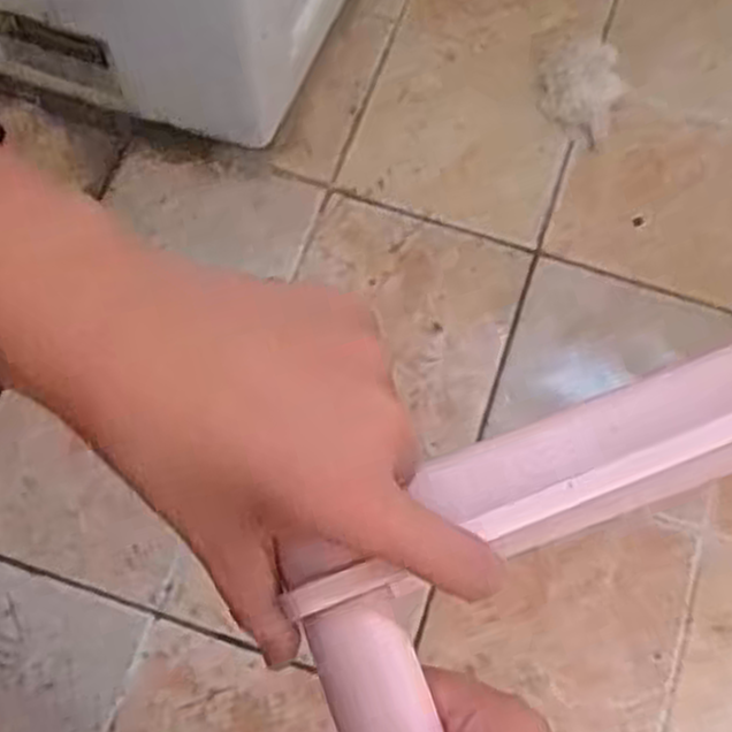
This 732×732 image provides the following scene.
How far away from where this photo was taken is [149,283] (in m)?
0.26

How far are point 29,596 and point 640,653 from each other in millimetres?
361

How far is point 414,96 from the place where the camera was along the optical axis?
662mm

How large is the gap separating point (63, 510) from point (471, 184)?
1.125 feet

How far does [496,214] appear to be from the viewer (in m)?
0.63

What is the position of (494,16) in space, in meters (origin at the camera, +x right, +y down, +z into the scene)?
(0.097, -0.263, 0.681)

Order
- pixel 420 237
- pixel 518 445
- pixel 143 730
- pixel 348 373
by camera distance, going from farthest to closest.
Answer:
pixel 420 237
pixel 143 730
pixel 518 445
pixel 348 373

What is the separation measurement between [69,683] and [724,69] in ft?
1.97

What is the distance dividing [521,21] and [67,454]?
1.459 feet

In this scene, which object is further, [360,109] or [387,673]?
[360,109]

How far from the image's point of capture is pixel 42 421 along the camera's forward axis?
58.8 cm

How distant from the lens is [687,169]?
635mm

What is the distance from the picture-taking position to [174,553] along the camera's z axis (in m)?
0.57

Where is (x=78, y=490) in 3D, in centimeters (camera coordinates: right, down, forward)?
(-17.8, 7.7, 58.1)

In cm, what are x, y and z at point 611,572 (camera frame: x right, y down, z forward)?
(14.8, 12.3, 55.1)

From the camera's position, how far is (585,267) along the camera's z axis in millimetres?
619

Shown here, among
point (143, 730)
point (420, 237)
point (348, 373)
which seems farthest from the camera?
point (420, 237)

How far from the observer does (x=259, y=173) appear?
64.4 cm

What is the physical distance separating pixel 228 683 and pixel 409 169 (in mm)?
353

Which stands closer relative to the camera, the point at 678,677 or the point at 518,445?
the point at 518,445

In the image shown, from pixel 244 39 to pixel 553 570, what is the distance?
419 mm

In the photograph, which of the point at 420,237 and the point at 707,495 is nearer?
the point at 707,495

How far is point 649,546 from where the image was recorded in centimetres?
55.3
